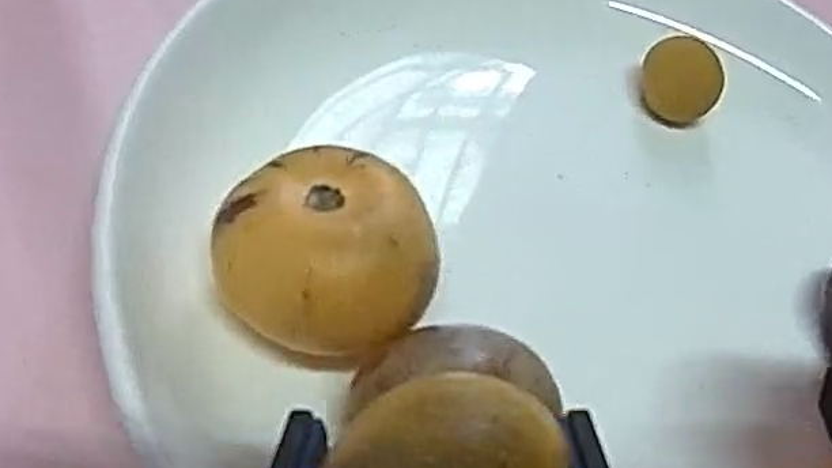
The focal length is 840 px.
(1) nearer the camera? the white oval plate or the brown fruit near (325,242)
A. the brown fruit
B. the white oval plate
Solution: A
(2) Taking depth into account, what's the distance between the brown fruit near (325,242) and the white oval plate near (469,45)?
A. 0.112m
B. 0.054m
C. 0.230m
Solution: A
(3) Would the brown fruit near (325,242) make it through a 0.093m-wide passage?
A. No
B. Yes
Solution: B
